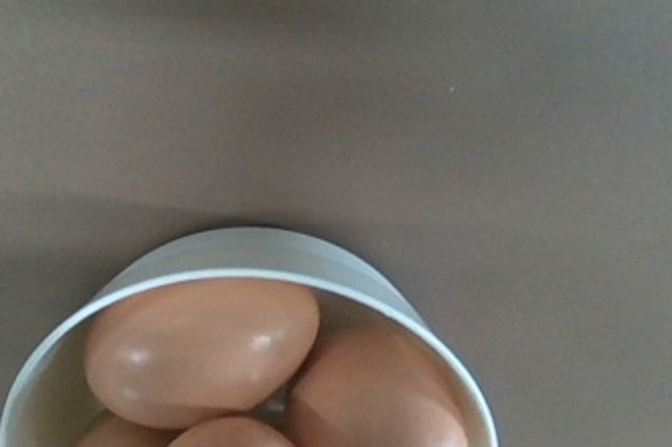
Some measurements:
### If the goal is to get the brown egg near (181,354) nearer the photo's vertical midline, should I tap its left or right side? Return JSON.
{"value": "left"}

### If you stood in front of the camera looking at it, would the brown egg near (181,354) be on your left? Return JSON.
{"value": "no"}

